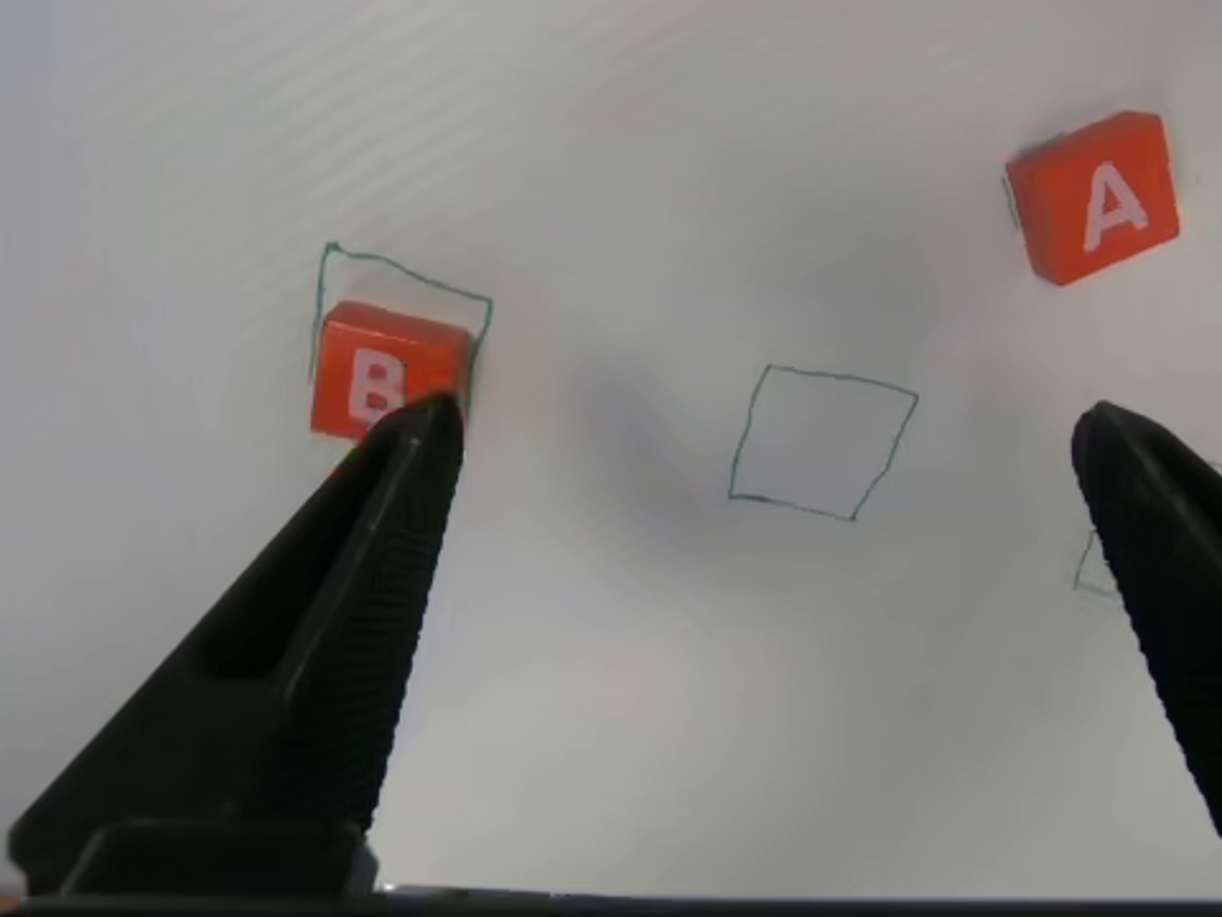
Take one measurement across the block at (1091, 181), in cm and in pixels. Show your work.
Real span ≈ 3.0 cm
Opposite edges: (1073, 134), (1121, 257)
Span in pixels = √((1121 − 1073)² + (257 − 134)²) = 132 px
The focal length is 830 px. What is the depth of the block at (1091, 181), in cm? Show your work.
Depth = focal length × real span ÷ span in pixels = 830 × 3.0 ÷ 132 = 18.9 cm
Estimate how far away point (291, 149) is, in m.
0.181
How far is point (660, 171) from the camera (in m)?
0.190
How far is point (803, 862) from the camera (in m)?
0.293
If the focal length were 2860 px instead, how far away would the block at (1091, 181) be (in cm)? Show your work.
Depth = focal length × real span ÷ span in pixels = 2860 × 3.0 ÷ 132 = 65.0 cm
